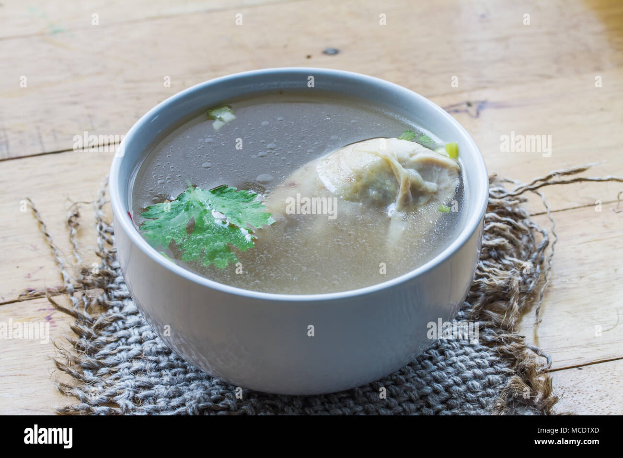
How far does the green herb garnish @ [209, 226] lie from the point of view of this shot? It's 39.0 centimetres away.
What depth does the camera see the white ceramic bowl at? Around 35.0 centimetres.
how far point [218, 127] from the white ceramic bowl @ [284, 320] Somewhere around 12.0 centimetres.
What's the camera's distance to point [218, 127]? I'd say 43.9 centimetres.
